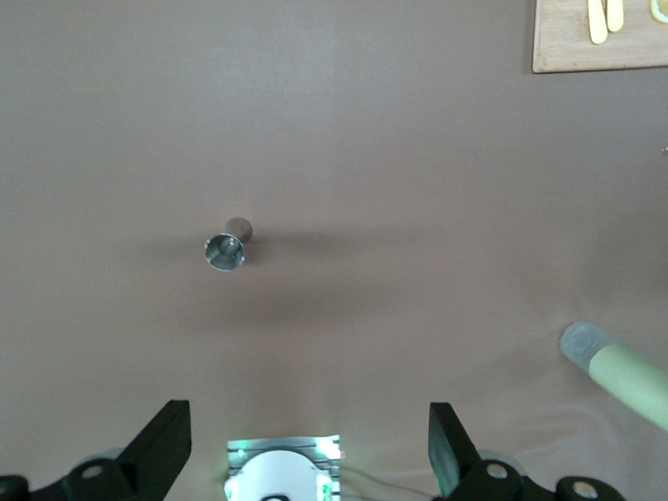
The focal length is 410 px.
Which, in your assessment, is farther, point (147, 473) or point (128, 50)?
point (128, 50)

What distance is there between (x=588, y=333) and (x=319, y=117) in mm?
561

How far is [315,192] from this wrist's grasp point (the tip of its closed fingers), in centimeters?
46.0

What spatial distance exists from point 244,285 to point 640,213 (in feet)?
2.133

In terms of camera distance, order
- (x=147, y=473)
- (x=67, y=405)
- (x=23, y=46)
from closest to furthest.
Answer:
(x=147, y=473)
(x=23, y=46)
(x=67, y=405)

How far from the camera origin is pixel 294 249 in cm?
62.0

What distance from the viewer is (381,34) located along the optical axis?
0.544 meters

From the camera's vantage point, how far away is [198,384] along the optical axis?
67.0 centimetres

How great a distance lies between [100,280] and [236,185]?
25.3 cm

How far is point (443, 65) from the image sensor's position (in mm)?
562

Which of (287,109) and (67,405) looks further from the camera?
(67,405)

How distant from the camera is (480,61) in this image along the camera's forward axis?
565mm

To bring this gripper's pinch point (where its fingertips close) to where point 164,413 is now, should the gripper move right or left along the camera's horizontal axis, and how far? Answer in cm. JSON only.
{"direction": "left", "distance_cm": 4.7}

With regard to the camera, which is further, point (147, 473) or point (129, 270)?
point (129, 270)

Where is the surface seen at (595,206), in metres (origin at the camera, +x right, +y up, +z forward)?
(0.414, 0.078, 0.644)

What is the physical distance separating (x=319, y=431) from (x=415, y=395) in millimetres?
183

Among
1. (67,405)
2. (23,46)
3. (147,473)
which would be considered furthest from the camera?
(67,405)

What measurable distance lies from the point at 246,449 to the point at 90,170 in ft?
1.715

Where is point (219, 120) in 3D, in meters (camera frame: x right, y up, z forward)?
(-0.163, 0.185, 0.556)

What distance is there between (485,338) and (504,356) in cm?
5.4

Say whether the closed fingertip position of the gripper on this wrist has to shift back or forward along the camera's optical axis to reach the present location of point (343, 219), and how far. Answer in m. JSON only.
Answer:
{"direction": "forward", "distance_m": 0.450}

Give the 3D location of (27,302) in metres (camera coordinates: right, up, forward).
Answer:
(-0.466, -0.071, 0.603)

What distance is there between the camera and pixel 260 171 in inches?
22.90

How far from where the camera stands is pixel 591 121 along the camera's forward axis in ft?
1.982

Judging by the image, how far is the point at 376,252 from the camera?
2.077 ft

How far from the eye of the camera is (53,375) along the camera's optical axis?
64.0 centimetres

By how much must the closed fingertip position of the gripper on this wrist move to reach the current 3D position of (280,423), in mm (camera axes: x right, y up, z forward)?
(-90, -234, 543)
